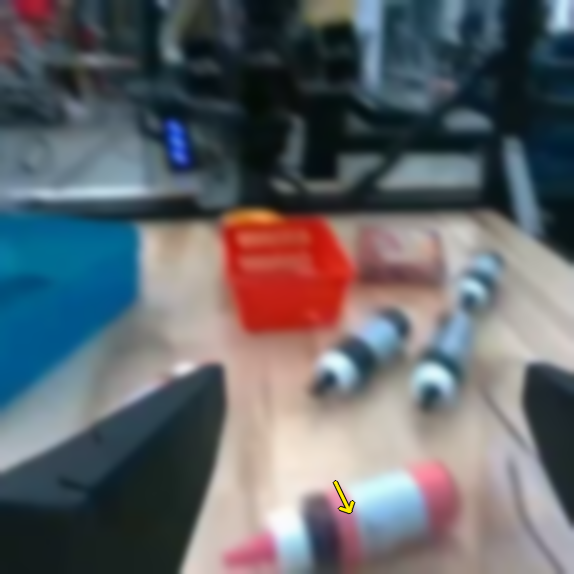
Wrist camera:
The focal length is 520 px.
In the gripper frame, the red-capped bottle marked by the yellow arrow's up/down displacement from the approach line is 5.1 inches down.
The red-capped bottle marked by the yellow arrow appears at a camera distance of 9.9 inches.
